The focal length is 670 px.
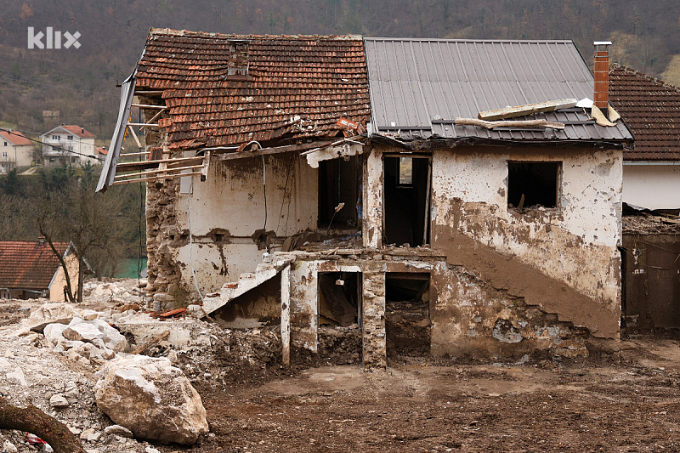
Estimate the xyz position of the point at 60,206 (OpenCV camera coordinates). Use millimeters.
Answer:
(-14687, -1028, 35344)

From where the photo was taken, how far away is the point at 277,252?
12922 millimetres

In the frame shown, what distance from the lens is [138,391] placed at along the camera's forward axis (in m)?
8.05

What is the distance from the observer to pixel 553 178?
1627cm

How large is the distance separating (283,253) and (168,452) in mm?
5444

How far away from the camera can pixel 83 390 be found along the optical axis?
8.57m

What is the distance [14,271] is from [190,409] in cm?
2397

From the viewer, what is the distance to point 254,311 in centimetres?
1327

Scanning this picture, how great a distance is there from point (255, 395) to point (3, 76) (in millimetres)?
61977

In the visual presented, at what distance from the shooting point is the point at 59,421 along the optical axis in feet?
24.6

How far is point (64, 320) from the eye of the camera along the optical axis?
38.3 ft

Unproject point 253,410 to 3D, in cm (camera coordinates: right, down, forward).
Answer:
(-126, 270, 985)

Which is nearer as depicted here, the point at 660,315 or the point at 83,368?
the point at 83,368

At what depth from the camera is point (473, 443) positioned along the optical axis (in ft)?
28.1

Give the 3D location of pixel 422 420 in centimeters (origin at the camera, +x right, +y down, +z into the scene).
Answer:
(117, 276, 959)

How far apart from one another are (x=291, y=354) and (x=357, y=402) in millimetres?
2559

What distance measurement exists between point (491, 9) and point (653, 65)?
19.1m

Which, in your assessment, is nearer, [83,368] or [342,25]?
[83,368]

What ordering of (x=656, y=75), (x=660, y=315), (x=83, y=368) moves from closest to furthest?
(x=83, y=368), (x=660, y=315), (x=656, y=75)

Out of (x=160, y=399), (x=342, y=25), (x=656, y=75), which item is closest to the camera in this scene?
(x=160, y=399)

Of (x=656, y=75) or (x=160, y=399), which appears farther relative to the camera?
(x=656, y=75)

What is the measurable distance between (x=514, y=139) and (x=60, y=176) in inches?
1642

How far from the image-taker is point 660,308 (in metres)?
16.0
